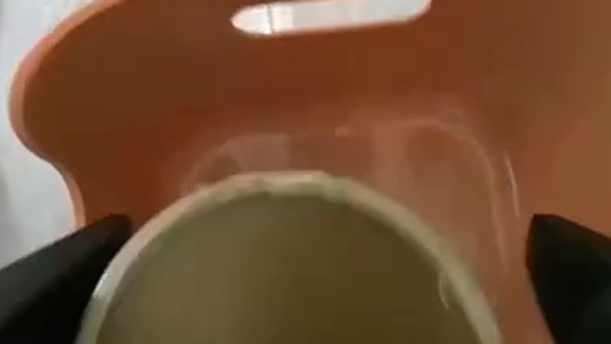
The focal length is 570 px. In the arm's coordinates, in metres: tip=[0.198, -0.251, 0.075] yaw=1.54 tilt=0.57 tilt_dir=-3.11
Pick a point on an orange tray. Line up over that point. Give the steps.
Orange tray: at (562, 52)
Spot straight below the gripper: (335, 244)
Error right in the picture ≈ 0.059 m
Error up in the picture ≈ 0.048 m
Picture right, in the arm's axes = (cos(yaw), sin(yaw)) = (cos(1.54), sin(1.54)) = (0.031, 1.000)
Picture up, in the arm's axes = (-sin(yaw), cos(yaw)) = (-1.000, 0.031)
Move = error right × picture right + error up × picture up = 0.059 × (0.031, 1.000) + 0.048 × (-1.000, 0.031) = (-0.046, 0.060) m
Goal = tip + move = (0.198, -0.251) + (-0.046, 0.060) = (0.152, -0.191) m
Length of the move = √((-0.046)² + 0.060²) = 0.076 m
Lined up before moving (within 0.02 m)? 0.076 ≥ 0.02, so no
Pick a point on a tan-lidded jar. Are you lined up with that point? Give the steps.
Tan-lidded jar: at (288, 318)
Spot straight below the gripper: (335, 244)
Error right in the picture ≈ -0.008 m
Error up in the picture ≈ -0.012 m
Picture right, in the arm's axes = (cos(yaw), sin(yaw)) = (cos(1.54), sin(1.54)) = (0.031, 1.000)
Picture up, in the arm's axes = (-sin(yaw), cos(yaw)) = (-1.000, 0.031)
Move = error right × picture right + error up × picture up = -0.008 × (0.031, 1.000) + (-0.012) × (-1.000, 0.031) = (0.012, -0.008) m
Goal = tip + move = (0.198, -0.251) + (0.012, -0.008) = (0.210, -0.259) m
Length of the move = √(0.012² + (-0.008)²) = 0.014 m
Lined up (within 0.02 m)? 0.014 < 0.02, so yes
